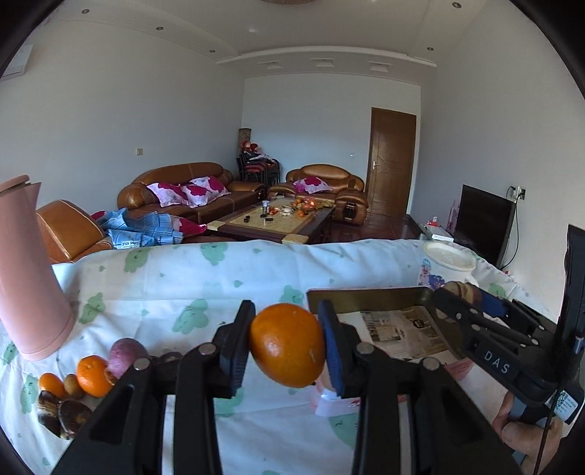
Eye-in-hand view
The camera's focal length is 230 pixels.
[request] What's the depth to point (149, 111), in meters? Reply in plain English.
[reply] The estimated depth of point (149, 111) from the camera is 2.06 m.
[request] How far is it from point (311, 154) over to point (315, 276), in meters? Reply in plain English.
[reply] A string stretched from point (311, 154) to point (315, 276) would measure 4.15 m.
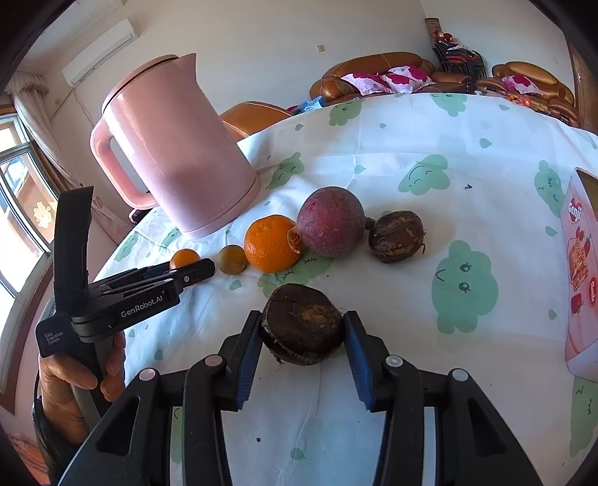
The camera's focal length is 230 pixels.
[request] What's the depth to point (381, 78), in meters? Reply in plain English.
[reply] The estimated depth of point (381, 78) from the camera is 1.72 m.
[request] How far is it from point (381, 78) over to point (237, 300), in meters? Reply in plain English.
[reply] A string stretched from point (381, 78) to point (237, 300) would measure 2.59 m.
